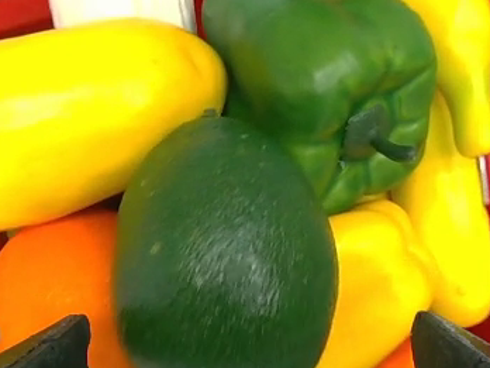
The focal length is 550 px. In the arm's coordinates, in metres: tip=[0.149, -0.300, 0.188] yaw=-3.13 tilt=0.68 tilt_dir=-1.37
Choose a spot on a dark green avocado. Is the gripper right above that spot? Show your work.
Dark green avocado: pixel (224, 274)
Going straight down, the gripper lands at: (251, 319)
Offset right in the image ≈ -0.005 m
Offset up in the image ≈ 0.015 m
Image right, in the arm's axes = (cos(yaw), sin(yaw)) = (cos(-3.13), sin(-3.13)) = (-1.000, -0.012)
Image up, in the arm's axes = (-sin(yaw), cos(yaw)) = (0.012, -1.000)
Move = offset right · image right + offset up · image up = -0.005 · (-1.000, -0.012) + 0.015 · (0.012, -1.000) = (0.005, -0.015) m
New position = tip + move = (0.149, -0.300) + (0.005, -0.015) = (0.154, -0.315) m
Distance to move = √(0.005² + (-0.015)²) = 0.016 m
Lined up (within 0.02 m)? 0.016 < 0.02, so yes
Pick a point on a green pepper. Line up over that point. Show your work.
Green pepper: pixel (330, 76)
Going straight down, the gripper lands at: (251, 319)
Offset right in the image ≈ 0.019 m
Offset up in the image ≈ 0.066 m
Image right, in the arm's axes = (cos(yaw), sin(yaw)) = (cos(-3.13), sin(-3.13)) = (-1.000, -0.012)
Image up, in the arm's axes = (-sin(yaw), cos(yaw)) = (0.012, -1.000)
Move = offset right · image right + offset up · image up = 0.019 · (-1.000, -0.012) + 0.066 · (0.012, -1.000) = (-0.018, -0.066) m
New position = tip + move = (0.149, -0.300) + (-0.018, -0.066) = (0.131, -0.366) m
Distance to move = √((-0.018)² + (-0.066)²) = 0.068 m
Lined up before moving (within 0.02 m)? 0.068 ≥ 0.02, so no
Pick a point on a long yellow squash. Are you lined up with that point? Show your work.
Long yellow squash: pixel (28, 126)
Going straight down, the gripper lands at: (251, 319)
Offset right in the image ≈ -0.066 m
Offset up in the image ≈ 0.052 m
Image right, in the arm's axes = (cos(yaw), sin(yaw)) = (cos(-3.13), sin(-3.13)) = (-1.000, -0.012)
Image up, in the arm's axes = (-sin(yaw), cos(yaw)) = (0.012, -1.000)
Move = offset right · image right + offset up · image up = -0.066 · (-1.000, -0.012) + 0.052 · (0.012, -1.000) = (0.067, -0.051) m
New position = tip + move = (0.149, -0.300) + (0.067, -0.051) = (0.216, -0.351) m
Distance to move = √(0.067² + (-0.051)²) = 0.084 m
Lined up (within 0.02 m)? 0.084 ≥ 0.02, so no
